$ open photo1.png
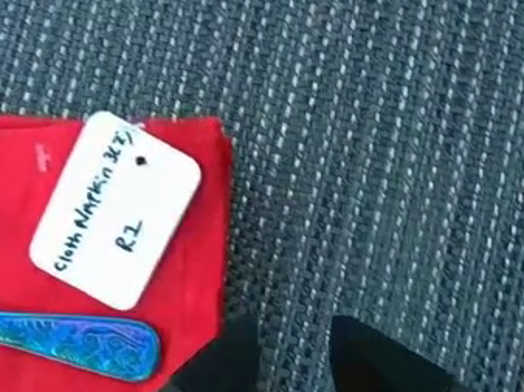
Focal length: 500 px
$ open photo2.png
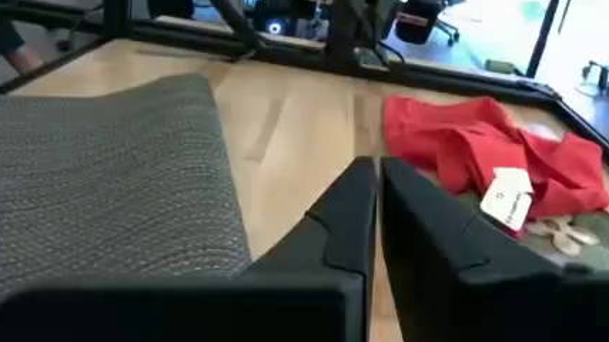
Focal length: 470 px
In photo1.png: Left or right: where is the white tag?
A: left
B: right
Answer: A: left
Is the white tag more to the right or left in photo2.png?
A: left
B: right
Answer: B: right
